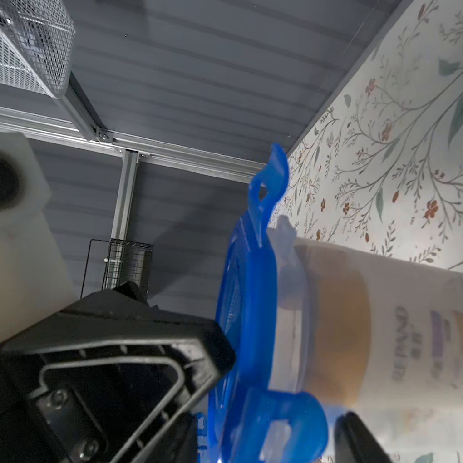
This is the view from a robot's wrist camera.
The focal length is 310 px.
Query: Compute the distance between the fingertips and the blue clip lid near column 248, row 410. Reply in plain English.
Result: About 0.017 meters from the blue clip lid near column 248, row 410.
